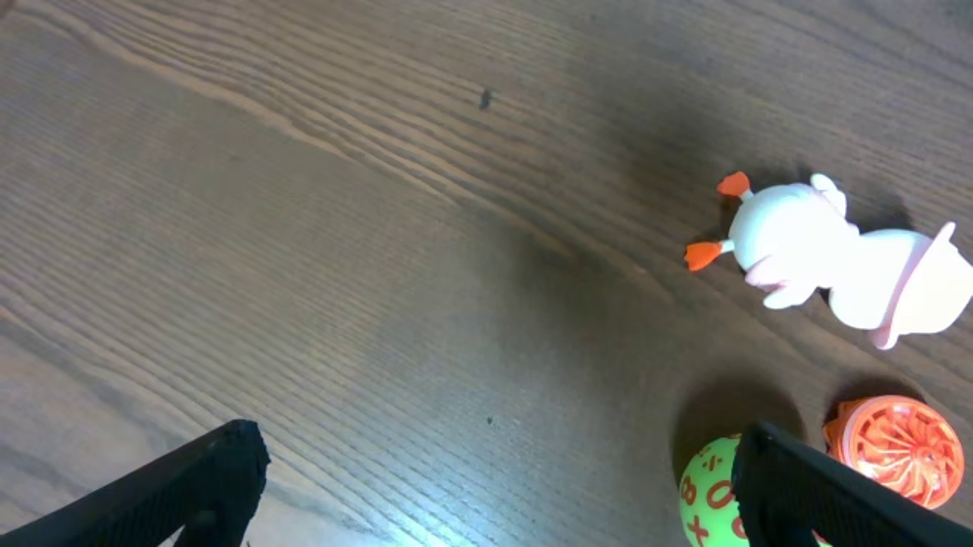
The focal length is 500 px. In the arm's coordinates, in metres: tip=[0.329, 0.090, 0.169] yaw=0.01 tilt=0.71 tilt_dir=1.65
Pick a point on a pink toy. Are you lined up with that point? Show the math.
Pink toy: pixel (897, 274)
Spot straight below the gripper: (506, 418)
Error right in the picture ≈ 0.183 m
Error up in the picture ≈ 0.067 m
Picture right, in the arm's axes = (cos(yaw), sin(yaw)) = (cos(0.01), sin(0.01)) = (1.000, 0.010)
Picture up, in the arm's axes = (-sin(yaw), cos(yaw)) = (-0.010, 1.000)
Move = error right × picture right + error up × picture up = 0.183 × (1.000, 0.010) + 0.067 × (-0.010, 1.000) = (0.182, 0.069) m
Goal = tip + move = (0.329, 0.090) + (0.182, 0.069) = (0.511, 0.159) m
Distance to move = √(0.182² + 0.069²) = 0.195 m
Lined up (within 0.02 m)? 0.195 ≥ 0.02, so no
